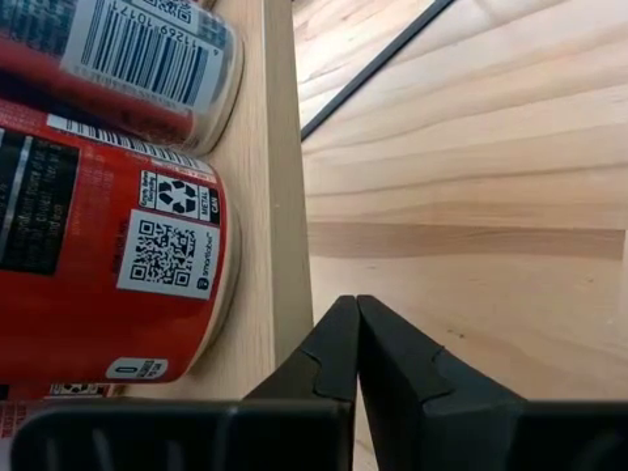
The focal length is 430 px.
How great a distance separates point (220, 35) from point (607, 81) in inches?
6.60

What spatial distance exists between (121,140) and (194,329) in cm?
5.2

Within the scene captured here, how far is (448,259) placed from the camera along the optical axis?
0.780 ft

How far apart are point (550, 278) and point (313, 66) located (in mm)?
300

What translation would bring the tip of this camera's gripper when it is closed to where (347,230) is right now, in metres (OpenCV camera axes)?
(0.013, -0.023, 0.207)

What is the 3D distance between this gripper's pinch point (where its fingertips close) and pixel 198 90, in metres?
0.086

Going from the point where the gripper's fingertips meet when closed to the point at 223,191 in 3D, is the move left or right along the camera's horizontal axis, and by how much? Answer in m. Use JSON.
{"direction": "left", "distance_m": 0.037}

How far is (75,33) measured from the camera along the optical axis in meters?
0.117

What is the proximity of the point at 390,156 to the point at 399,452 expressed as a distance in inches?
9.60

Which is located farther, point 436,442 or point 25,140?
point 25,140

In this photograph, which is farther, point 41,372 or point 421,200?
point 421,200

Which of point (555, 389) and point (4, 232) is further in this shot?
point (555, 389)

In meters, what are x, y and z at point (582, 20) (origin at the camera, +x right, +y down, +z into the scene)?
(0.129, -0.103, 0.200)

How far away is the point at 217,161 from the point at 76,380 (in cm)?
7.7

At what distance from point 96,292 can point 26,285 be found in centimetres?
1.3

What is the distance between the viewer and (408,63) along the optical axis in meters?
0.296

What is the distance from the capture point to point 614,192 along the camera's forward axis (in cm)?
17.5

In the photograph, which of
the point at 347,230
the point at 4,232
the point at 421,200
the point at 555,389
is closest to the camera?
the point at 4,232

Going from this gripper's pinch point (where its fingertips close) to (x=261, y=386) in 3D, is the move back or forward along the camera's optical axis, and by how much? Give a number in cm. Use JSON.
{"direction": "back", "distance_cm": 4.8}

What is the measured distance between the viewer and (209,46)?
137 mm

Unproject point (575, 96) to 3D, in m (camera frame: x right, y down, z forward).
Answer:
(0.122, -0.065, 0.196)

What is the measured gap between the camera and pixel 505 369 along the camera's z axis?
0.199 metres

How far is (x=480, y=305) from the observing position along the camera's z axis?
0.707ft

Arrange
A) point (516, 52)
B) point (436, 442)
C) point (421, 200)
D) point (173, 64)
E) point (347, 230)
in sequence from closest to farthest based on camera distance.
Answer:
point (436, 442) → point (173, 64) → point (516, 52) → point (421, 200) → point (347, 230)

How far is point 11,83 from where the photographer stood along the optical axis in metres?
0.115

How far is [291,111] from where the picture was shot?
0.403 feet

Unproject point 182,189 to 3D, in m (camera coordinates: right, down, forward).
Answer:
(-0.033, -0.012, 0.108)
